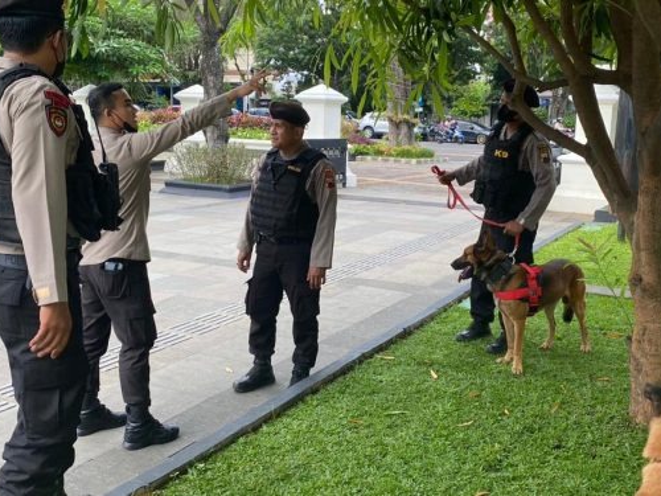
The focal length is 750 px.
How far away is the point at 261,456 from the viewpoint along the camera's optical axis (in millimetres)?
3709

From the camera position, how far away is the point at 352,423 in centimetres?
408

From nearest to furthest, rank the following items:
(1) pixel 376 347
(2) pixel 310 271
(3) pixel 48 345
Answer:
(3) pixel 48 345 → (2) pixel 310 271 → (1) pixel 376 347

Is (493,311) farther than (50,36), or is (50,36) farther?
(493,311)

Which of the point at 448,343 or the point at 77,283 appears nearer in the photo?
the point at 77,283

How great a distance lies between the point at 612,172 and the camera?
3.76 m

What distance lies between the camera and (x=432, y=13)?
3.41 meters

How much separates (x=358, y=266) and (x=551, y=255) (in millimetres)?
2313

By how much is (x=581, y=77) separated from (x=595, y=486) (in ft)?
6.45

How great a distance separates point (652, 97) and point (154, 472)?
2896mm

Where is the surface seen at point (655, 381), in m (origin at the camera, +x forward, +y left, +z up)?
(3.63, -1.60, -0.66)

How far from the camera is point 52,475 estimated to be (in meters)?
2.67

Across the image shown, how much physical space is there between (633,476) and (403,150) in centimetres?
2273

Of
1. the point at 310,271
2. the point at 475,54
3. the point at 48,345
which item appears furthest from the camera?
the point at 475,54

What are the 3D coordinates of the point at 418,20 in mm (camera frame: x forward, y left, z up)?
(3571, -423, 1091)

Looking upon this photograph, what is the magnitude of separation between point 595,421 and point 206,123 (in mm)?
2621

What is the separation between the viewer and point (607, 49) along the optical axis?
4814 millimetres

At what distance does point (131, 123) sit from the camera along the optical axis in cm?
392

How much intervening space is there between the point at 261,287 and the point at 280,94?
44211 millimetres

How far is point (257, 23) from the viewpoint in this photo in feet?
12.6

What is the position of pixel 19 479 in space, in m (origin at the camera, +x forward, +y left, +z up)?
(2.64, 1.09, -0.81)

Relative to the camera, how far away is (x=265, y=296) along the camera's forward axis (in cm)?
465

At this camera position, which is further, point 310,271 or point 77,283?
point 310,271
